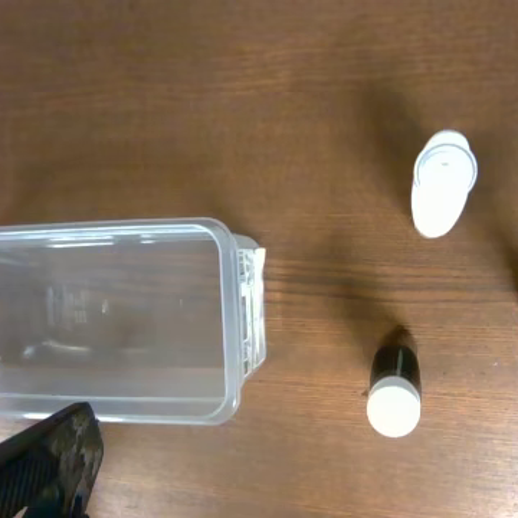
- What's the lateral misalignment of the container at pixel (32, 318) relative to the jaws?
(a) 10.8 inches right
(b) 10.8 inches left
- (b)
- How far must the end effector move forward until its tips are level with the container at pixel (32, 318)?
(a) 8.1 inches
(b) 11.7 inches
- (b)
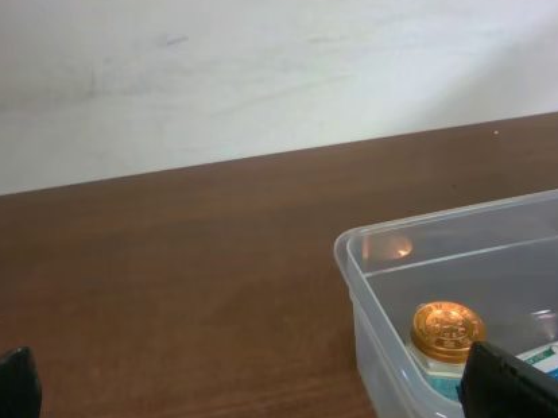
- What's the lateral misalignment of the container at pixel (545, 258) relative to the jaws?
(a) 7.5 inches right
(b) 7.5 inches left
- (a)
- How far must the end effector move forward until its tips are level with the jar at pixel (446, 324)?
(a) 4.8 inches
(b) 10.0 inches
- (a)
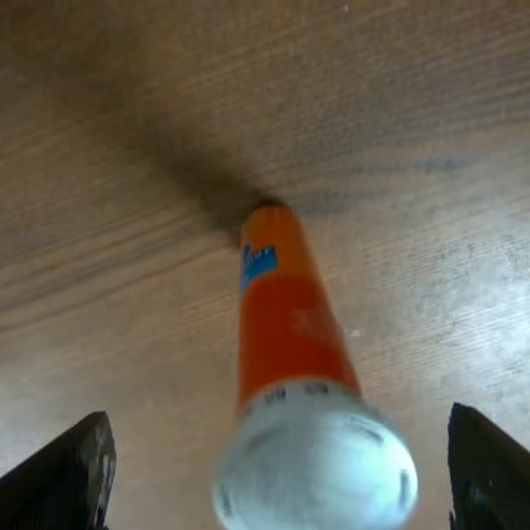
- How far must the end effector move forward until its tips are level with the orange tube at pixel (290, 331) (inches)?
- 0.6 inches
